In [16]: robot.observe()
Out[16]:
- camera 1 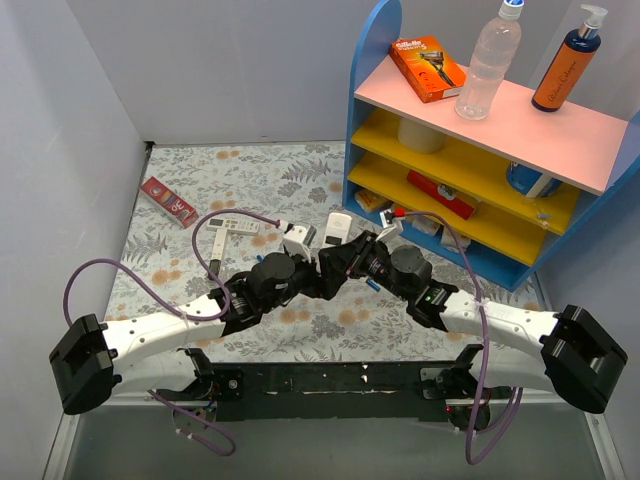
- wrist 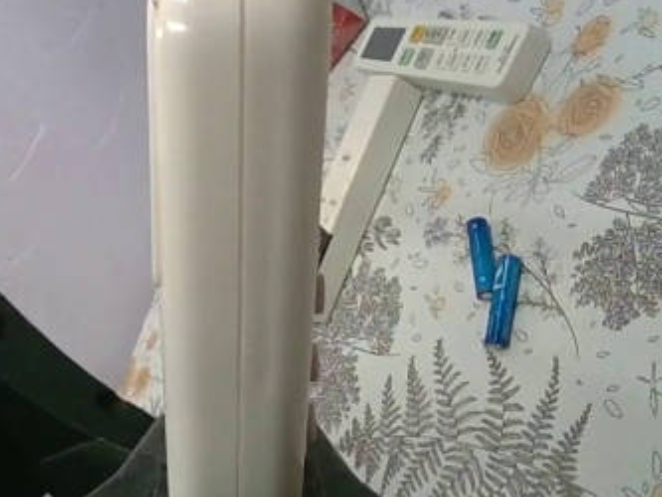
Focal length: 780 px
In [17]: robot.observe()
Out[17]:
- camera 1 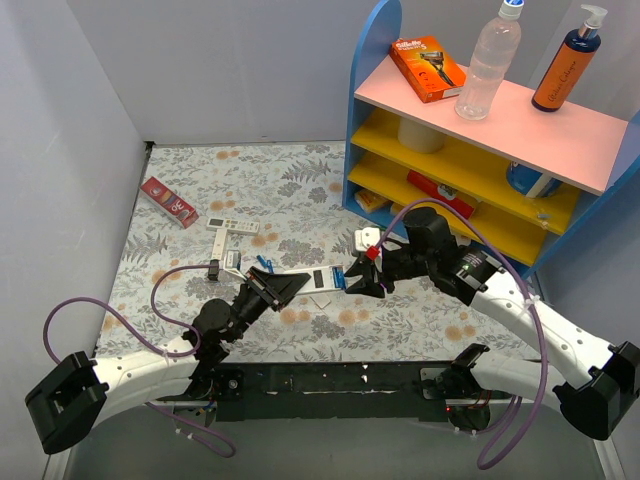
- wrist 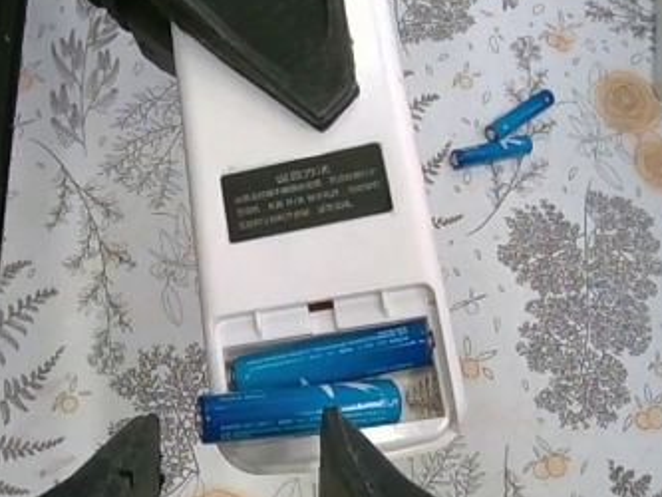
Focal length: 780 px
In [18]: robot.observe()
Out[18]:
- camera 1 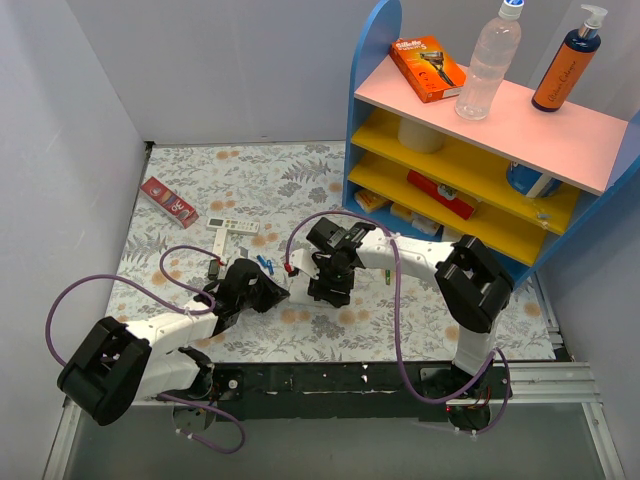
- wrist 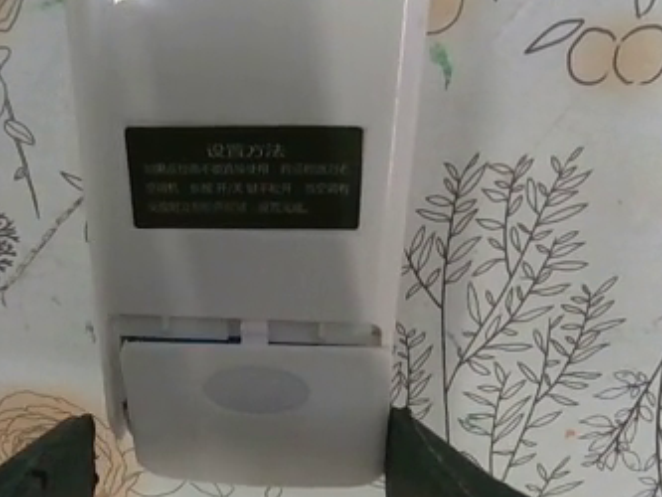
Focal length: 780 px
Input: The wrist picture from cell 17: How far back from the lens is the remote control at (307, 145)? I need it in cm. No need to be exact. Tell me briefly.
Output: Around 18 cm.
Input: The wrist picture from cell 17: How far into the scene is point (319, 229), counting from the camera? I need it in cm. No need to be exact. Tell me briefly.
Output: Maybe 17 cm.
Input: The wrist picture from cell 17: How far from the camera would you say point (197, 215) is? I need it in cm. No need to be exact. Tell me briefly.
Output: Close to 18 cm.
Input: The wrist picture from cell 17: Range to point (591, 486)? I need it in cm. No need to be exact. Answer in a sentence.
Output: It's roughly 38 cm from the lens.
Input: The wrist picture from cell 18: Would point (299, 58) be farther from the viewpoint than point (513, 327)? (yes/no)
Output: No
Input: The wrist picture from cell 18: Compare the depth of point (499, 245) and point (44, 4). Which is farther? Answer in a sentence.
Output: Point (499, 245) is further away.
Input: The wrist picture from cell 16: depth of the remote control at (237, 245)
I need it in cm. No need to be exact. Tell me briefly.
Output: Depth: 8 cm.
